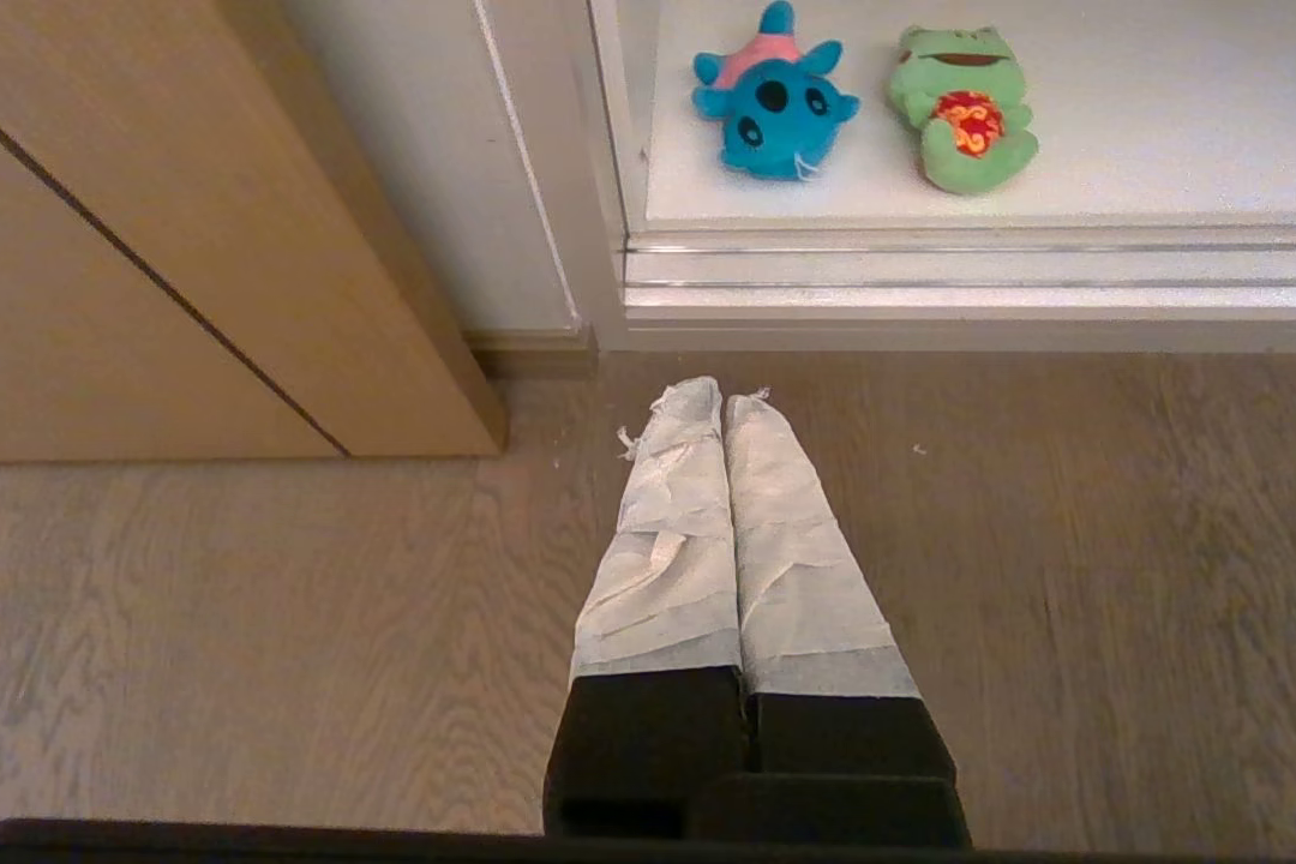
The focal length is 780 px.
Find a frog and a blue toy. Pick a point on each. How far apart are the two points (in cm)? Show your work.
Frog: pixel (957, 79), depth ≈ 77.2 cm
Blue toy: pixel (775, 100), depth ≈ 79.4 cm
Offset in the image plane ≈ 17.9 cm
Depth offset = 79.4 − 77.2 = 2.2 cm
Straight-line distance = √(offset in the image plane² + depth offset²) = √(17.9² + 2.2²) = 18.0 cm
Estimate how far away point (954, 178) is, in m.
0.779
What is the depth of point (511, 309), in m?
0.770
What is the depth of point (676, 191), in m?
0.847
